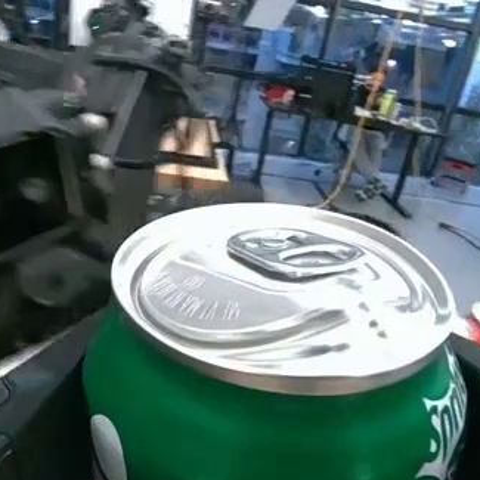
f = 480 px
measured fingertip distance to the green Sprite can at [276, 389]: 0.052 m.
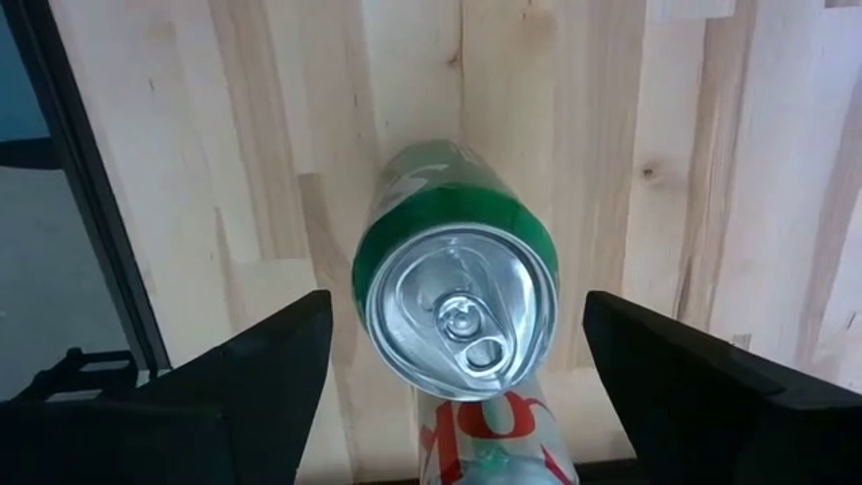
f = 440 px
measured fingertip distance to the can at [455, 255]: 0.016 m.
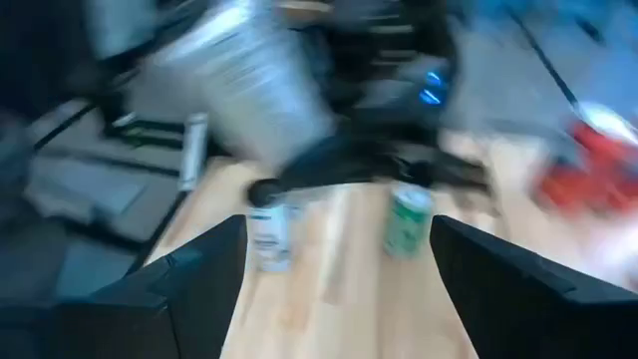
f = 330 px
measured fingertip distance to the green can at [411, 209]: 0.361 m.
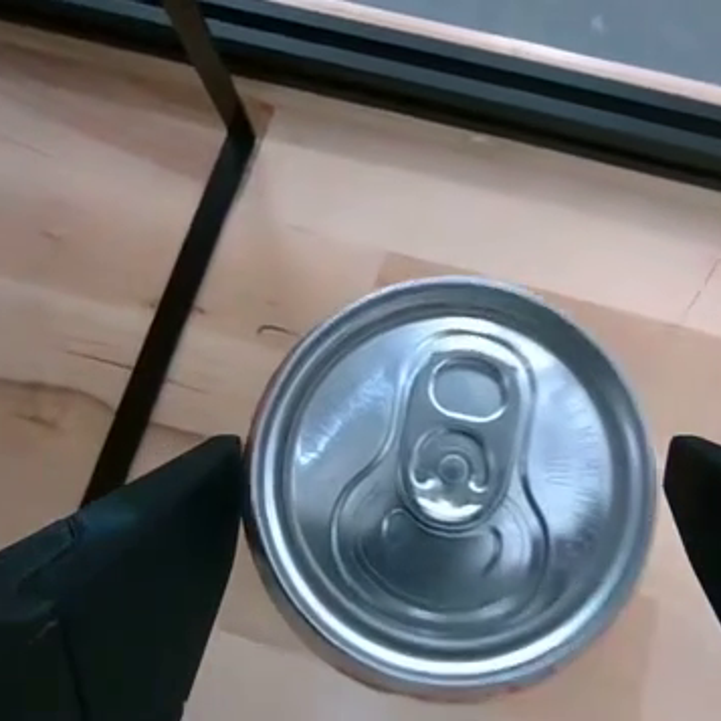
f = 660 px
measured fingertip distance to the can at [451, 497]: 0.023 m.
